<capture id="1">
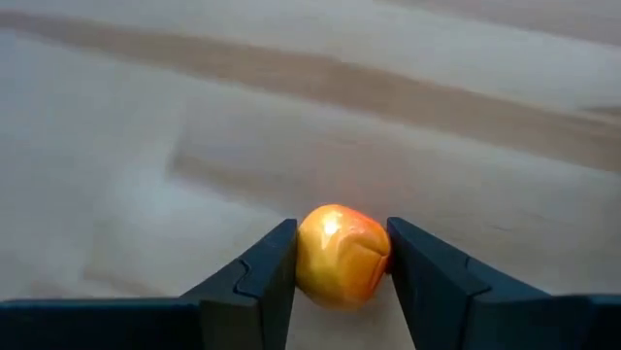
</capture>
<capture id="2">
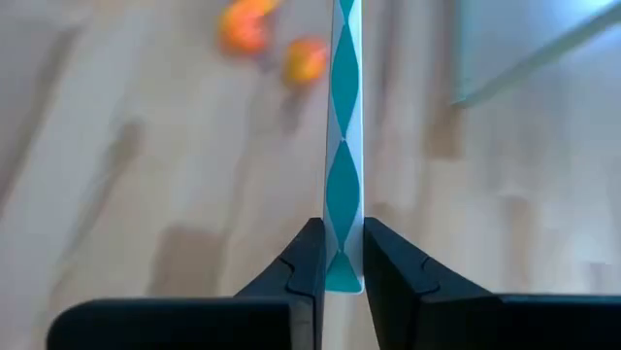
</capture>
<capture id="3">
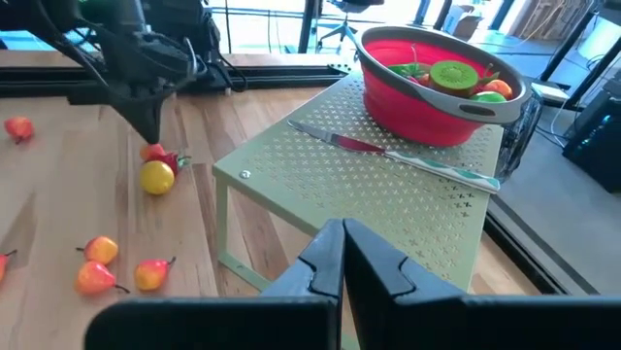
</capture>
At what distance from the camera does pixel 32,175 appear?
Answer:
16.3 inches.
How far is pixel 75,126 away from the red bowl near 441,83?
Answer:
21.5 inches.
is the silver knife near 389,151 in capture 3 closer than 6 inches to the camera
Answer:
Nope.
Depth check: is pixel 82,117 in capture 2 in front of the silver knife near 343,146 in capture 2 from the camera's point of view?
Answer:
Nope.
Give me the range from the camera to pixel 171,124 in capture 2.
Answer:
8.6 inches.
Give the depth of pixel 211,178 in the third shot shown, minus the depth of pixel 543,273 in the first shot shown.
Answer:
14.4 inches.
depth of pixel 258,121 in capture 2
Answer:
9.3 inches.
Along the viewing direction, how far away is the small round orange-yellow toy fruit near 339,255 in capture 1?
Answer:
3.4 inches.
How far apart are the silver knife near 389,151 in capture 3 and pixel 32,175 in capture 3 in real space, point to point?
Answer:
18.3 inches.
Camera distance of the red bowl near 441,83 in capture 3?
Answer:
12.6 inches.
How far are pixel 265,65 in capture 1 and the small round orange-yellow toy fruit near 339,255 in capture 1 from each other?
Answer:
3.1 inches.
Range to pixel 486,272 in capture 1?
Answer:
2.6 inches.
